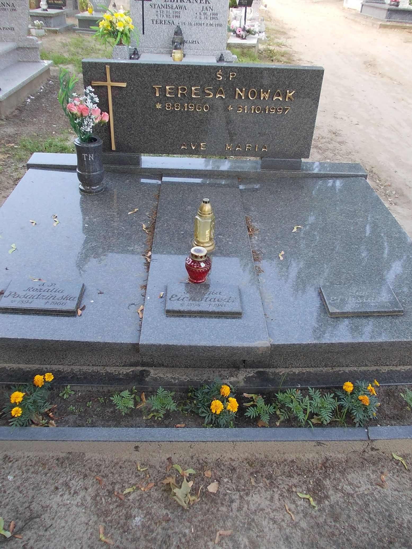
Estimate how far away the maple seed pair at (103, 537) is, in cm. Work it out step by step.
Edges: (99, 524), (111, 544)
True span ~ 6.7 cm
Span in the image = sqrt((111 - 99)**2 + (544 - 524)**2) = 23 px
Focal length ~ 440 px
Depth = focal length * true span / span in the image = 440 * 6.7 / 23 = 128.2 cm
